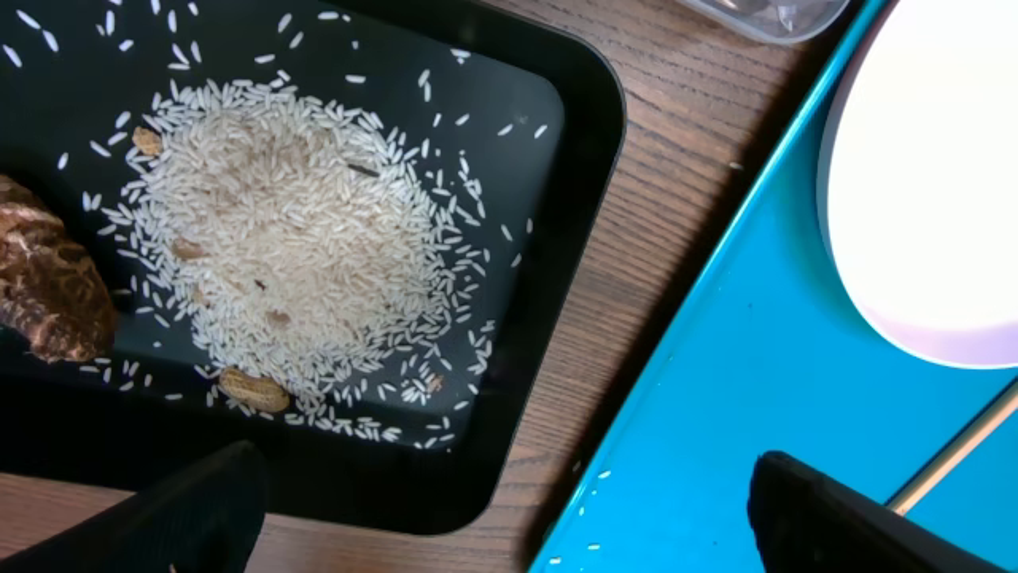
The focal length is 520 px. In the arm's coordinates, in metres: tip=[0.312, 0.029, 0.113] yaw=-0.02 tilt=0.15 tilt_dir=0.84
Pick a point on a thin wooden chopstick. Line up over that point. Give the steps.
Thin wooden chopstick: at (945, 467)
Where the gripper would land: (479, 274)
Error right in the picture ≈ 0.242 m
Error up in the picture ≈ -0.113 m
Picture right, in the arm's axes = (cos(yaw), sin(yaw)) = (cos(-0.02), sin(-0.02)) = (1.000, -0.020)
Picture up, in the arm's axes = (-sin(yaw), cos(yaw)) = (0.020, 1.000)
Move = error right · picture right + error up · picture up = 0.242 · (1.000, -0.020) + (-0.113) · (0.020, 1.000) = (0.240, -0.118) m
Target = tip + move = (0.312, 0.029) + (0.240, -0.118) = (0.552, -0.089) m
Length of the move = √(0.240² + (-0.118)²) = 0.267 m
Lined up to begin with (within 0.02 m)? 0.267 ≥ 0.02, so no
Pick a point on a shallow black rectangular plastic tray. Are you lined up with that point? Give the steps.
Shallow black rectangular plastic tray: at (89, 435)
Where the gripper would land: (479, 274)
Error right in the picture ≈ -0.153 m
Error up in the picture ≈ -0.058 m
Picture right, in the arm's axes = (cos(yaw), sin(yaw)) = (cos(-0.02), sin(-0.02)) = (1.000, -0.020)
Picture up, in the arm's axes = (-sin(yaw), cos(yaw)) = (0.020, 1.000)
Move = error right · picture right + error up · picture up = -0.153 · (1.000, -0.020) + (-0.058) · (0.020, 1.000) = (-0.154, -0.055) m
Target = tip + move = (0.312, 0.029) + (-0.154, -0.055) = (0.158, -0.026) m
Length of the move = √((-0.154)² + (-0.055)²) = 0.164 m
Lined up (within 0.02 m)? 0.164 ≥ 0.02, so no
